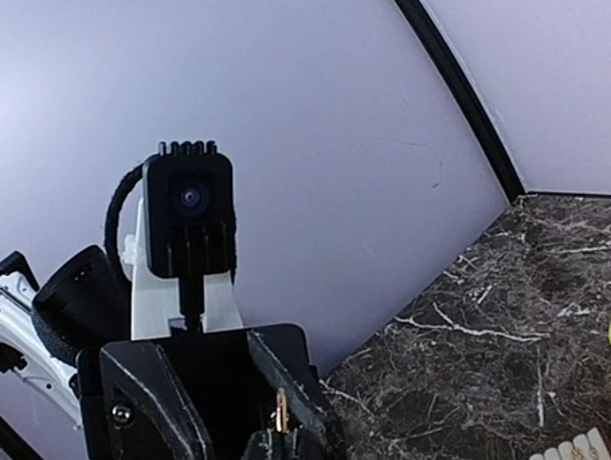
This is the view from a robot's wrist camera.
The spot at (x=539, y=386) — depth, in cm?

44.7 cm

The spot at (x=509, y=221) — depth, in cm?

77.6 cm

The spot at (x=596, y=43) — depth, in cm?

51.4 cm

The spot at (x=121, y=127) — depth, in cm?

63.8 cm

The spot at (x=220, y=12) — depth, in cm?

67.0 cm

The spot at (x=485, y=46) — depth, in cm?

70.9 cm

